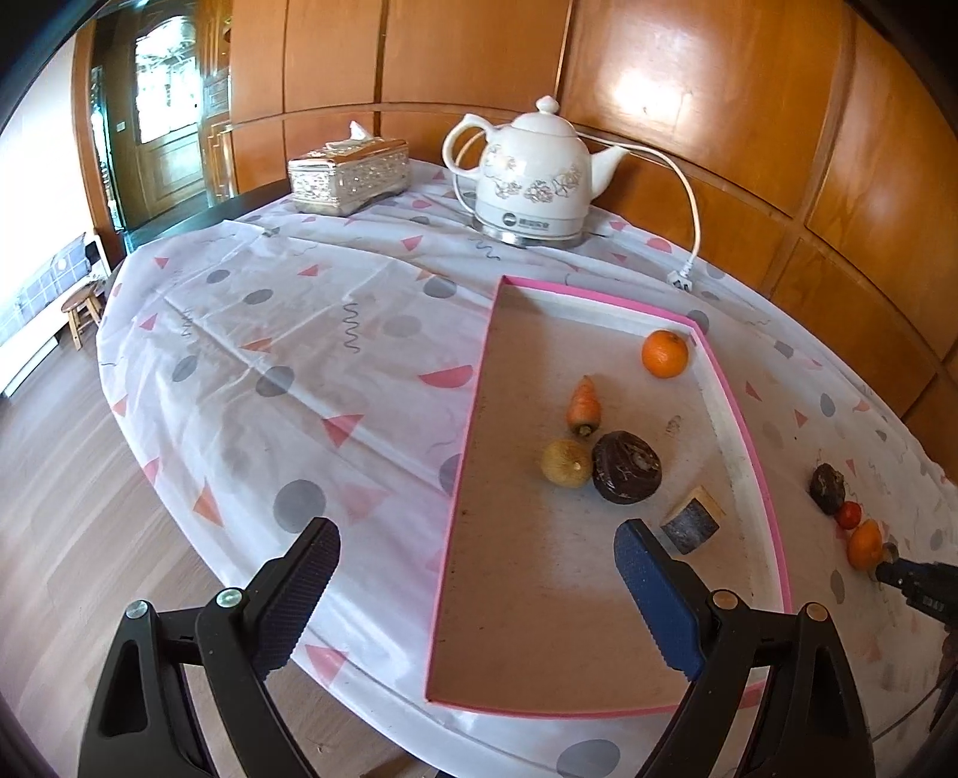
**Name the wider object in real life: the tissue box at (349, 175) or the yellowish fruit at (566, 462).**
the tissue box

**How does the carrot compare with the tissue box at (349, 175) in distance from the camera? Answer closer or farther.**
closer

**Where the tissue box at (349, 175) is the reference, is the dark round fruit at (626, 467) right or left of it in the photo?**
right

